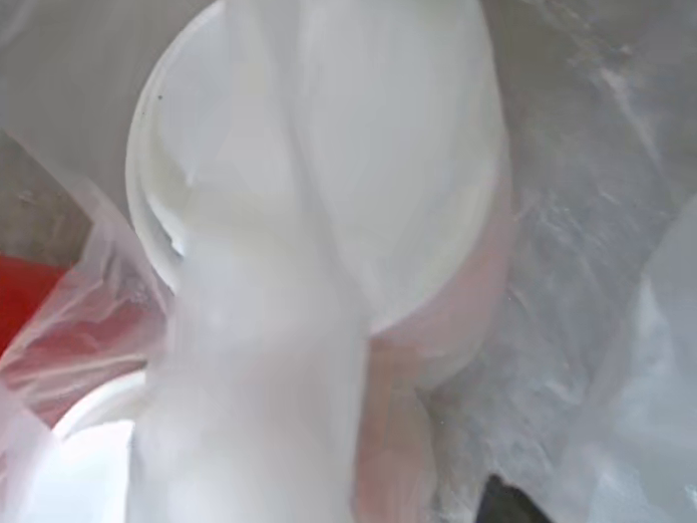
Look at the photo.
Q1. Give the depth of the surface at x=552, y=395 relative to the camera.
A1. It's about 308 mm away.

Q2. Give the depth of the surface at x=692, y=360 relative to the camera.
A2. It's about 256 mm away.

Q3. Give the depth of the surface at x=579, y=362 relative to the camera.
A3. It's about 308 mm away.

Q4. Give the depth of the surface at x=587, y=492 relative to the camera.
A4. It's about 269 mm away.

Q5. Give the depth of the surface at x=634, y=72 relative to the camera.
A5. It's about 316 mm away.

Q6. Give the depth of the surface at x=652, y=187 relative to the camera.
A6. It's about 309 mm away.

